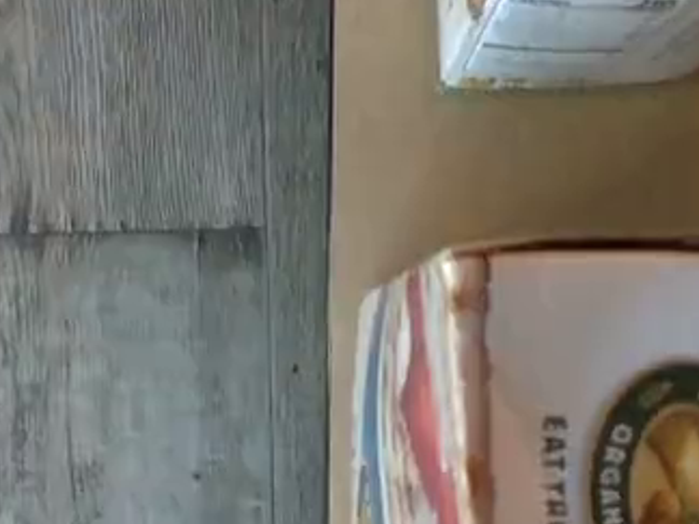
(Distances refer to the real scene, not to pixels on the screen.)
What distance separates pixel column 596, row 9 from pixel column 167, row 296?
21.2 cm.

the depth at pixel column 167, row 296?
42.5 cm.

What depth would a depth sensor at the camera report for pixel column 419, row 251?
34.4 cm.

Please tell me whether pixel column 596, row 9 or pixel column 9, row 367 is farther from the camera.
Pixel column 9, row 367.

